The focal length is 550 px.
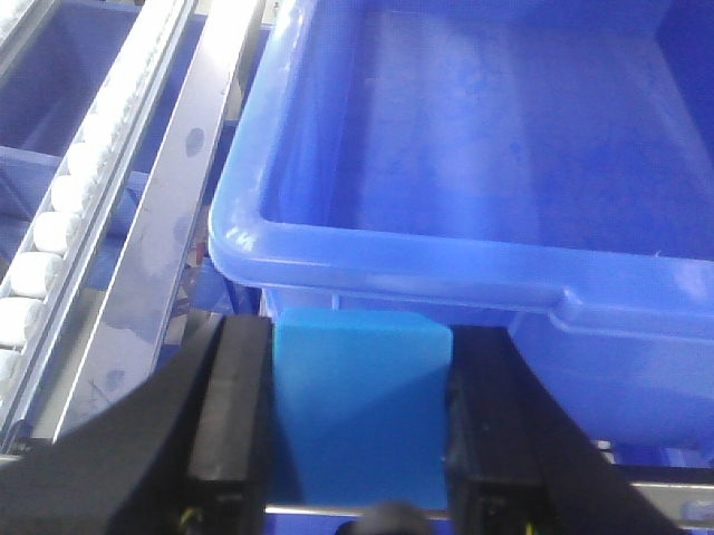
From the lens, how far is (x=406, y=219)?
1.323 feet

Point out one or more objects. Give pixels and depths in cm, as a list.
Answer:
- flat steel strip [169,246]: 35.9 cm

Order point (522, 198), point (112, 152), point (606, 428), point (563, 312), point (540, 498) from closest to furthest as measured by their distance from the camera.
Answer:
point (540, 498) < point (563, 312) < point (606, 428) < point (522, 198) < point (112, 152)

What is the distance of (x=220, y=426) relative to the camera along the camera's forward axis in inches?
3.29

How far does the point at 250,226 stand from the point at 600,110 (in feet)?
1.367

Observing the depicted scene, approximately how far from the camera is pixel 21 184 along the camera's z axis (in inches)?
29.67

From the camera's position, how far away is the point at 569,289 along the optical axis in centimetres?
17.5

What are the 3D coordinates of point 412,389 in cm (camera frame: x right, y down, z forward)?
(1.3, 2.7, 10.0)

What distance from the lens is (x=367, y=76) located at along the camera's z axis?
507 mm

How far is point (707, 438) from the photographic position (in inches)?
11.24

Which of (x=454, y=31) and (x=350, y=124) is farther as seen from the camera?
(x=454, y=31)

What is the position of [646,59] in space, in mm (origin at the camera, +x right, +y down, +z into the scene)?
(296, -178, 542)

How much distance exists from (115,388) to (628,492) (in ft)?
0.932

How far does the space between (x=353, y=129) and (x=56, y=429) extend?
0.987ft

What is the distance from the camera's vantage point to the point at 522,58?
1.758ft

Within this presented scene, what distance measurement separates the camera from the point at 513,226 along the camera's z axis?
0.404 m

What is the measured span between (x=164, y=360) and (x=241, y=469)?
25.4cm

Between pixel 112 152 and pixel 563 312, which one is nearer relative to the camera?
pixel 563 312
